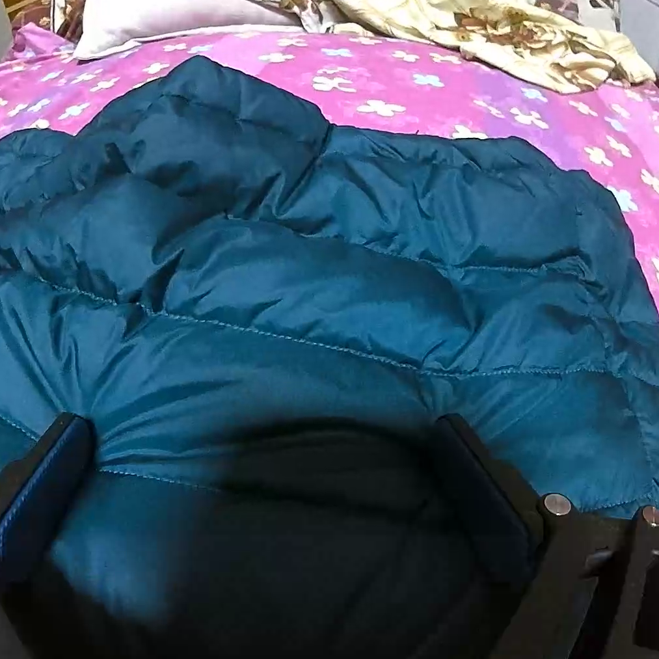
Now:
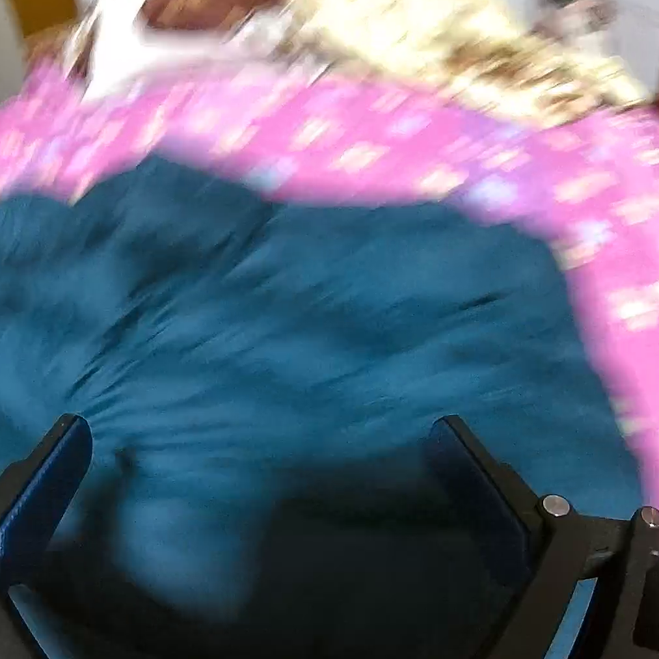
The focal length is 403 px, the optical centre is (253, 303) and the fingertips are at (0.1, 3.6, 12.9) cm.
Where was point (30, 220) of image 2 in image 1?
[20, 169]
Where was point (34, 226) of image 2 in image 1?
[24, 175]
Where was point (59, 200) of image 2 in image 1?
[52, 148]
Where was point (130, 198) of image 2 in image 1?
[149, 123]
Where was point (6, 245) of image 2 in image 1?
out of view
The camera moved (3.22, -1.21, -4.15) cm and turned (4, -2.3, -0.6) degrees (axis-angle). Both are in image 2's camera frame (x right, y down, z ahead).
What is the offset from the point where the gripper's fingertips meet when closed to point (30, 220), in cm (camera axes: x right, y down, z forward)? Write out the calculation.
Match in image 1: (20, 169)
Lens distortion: too large to triangulate
Depth ~ 26.6 cm
Right of the camera ~ -16.8 cm
Down from the camera ~ -6.3 cm
Offset = (right, down, depth) - fingertips = (-16.8, -6.3, 26.6) - (0.1, 3.6, 12.9) = (-16.9, -9.9, 13.7) cm
Between the fingers? no
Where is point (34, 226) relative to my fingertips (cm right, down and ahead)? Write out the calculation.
Match in image 1: (24, 175)
Lens distortion: too large to triangulate
Depth ~ 26.0 cm
Right of the camera ~ -16.1 cm
Down from the camera ~ -5.7 cm
Offset = (right, down, depth) - fingertips = (-16.1, -5.7, 26.0) - (0.1, 3.6, 12.9) = (-16.2, -9.3, 13.1) cm
Between the fingers? no
